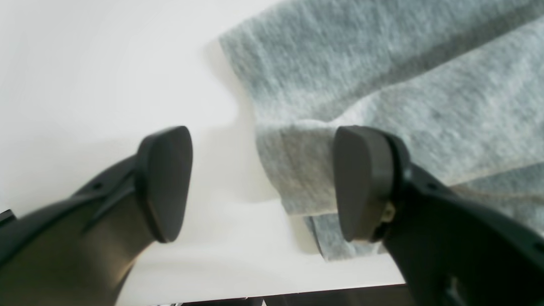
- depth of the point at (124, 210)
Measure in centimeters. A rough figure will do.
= 7
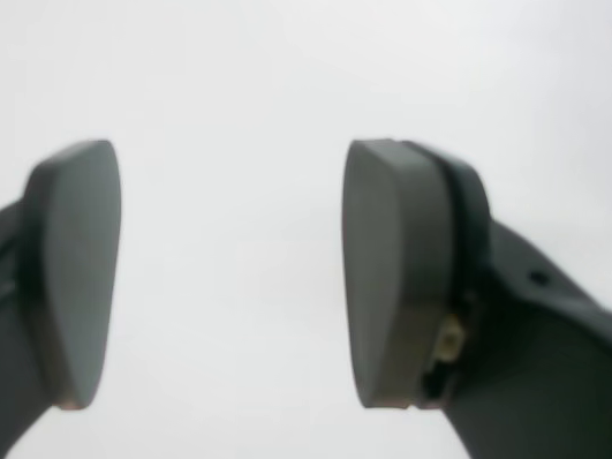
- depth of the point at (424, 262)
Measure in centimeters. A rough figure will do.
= 9
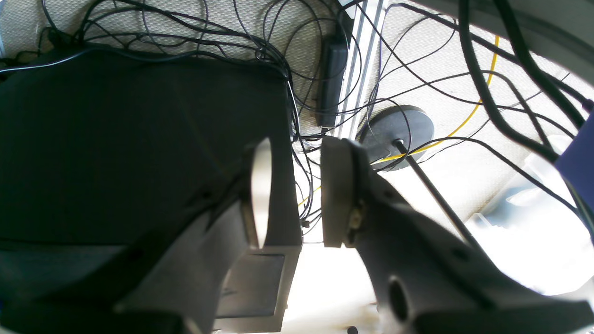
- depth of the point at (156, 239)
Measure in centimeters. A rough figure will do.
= 7
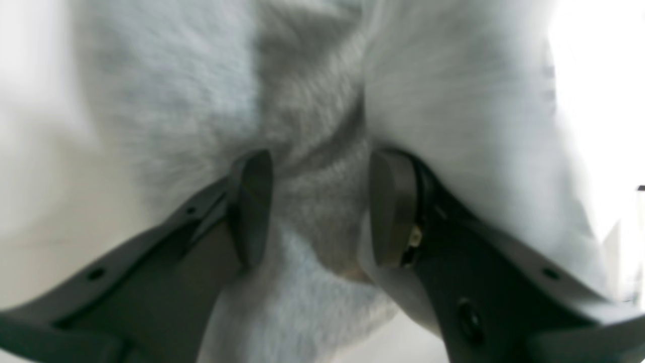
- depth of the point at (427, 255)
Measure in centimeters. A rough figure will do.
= 9
